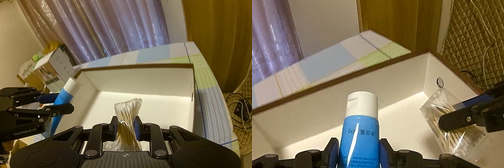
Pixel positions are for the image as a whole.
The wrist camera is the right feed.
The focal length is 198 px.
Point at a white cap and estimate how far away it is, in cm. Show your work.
Position in the image: (362, 104)
Opposite edges: (347, 103), (377, 105)
Span in pixels = sqrt((377 - 347)**2 + (105 - 103)**2) = 30 px
Physical span ~ 2.4 cm
Depth = focal length * physical span / span in pixels = 198 * 2.4 / 30 = 15.8 cm
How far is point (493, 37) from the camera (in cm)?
64.5
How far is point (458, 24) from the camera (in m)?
0.762
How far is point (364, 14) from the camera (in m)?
0.615
